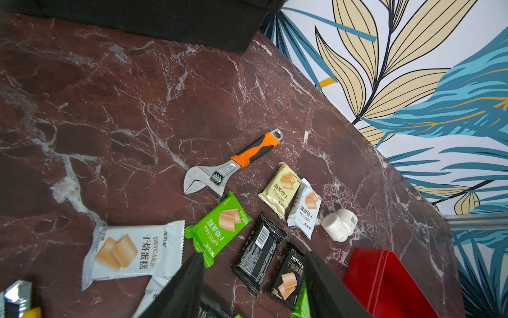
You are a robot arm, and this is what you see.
> Hand frame: the black packet near (249, 268)'s up/down offset from the tool axis? Use inches. Roughly is fine.
Down 5 inches.
> Which side would I find the green packet near (225, 221) on relative to my fingers, left or right?
Left.
> For the tool to point directly at the red storage box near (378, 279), does it move up or down in the camera picture?
Down.
